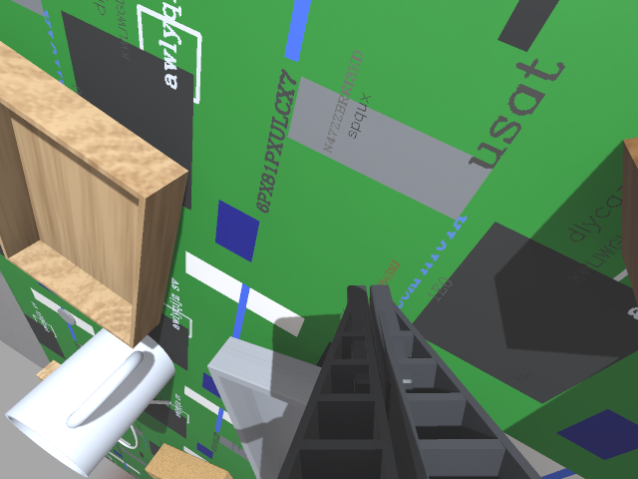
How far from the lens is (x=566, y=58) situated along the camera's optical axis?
94mm

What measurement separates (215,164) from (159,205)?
0.112 ft

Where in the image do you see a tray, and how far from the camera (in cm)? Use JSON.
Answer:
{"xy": [81, 205], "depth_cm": 23.5}

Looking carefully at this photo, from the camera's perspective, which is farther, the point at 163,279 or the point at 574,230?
the point at 163,279

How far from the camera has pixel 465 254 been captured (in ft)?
0.460

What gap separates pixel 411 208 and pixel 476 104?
0.043m

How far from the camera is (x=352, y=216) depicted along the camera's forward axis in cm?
15.2

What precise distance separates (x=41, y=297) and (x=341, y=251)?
0.378 m

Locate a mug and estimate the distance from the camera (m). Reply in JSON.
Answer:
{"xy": [78, 385], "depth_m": 0.278}

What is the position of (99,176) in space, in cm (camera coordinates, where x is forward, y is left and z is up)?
(20.8, 12.5, 3.6)

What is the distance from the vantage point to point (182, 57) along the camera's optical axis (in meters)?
0.143

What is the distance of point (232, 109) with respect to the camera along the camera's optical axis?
147 millimetres

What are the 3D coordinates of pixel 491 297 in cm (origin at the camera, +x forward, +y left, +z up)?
(14.6, -7.0, -2.3)

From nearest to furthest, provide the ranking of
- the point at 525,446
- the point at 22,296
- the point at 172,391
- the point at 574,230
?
the point at 574,230 → the point at 525,446 → the point at 172,391 → the point at 22,296

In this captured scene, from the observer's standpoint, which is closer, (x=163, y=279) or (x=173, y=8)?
(x=173, y=8)

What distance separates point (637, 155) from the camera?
0.090 m

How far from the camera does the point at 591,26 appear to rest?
0.089 meters

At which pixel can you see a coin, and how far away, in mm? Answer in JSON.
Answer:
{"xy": [66, 316], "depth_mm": 380}

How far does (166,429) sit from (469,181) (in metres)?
0.509

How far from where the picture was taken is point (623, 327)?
130mm
